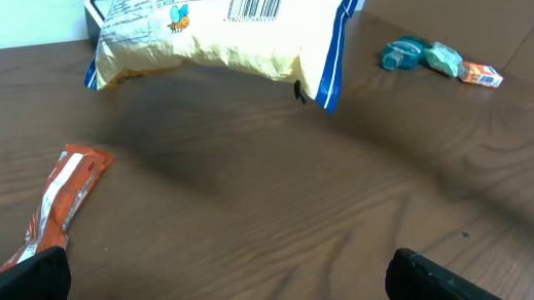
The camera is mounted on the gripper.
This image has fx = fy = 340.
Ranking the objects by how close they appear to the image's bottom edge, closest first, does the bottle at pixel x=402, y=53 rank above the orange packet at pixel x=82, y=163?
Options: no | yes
no
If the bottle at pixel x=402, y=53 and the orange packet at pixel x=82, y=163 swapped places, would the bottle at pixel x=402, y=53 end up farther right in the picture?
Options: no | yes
no
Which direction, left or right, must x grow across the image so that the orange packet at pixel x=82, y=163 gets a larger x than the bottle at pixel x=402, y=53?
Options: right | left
left
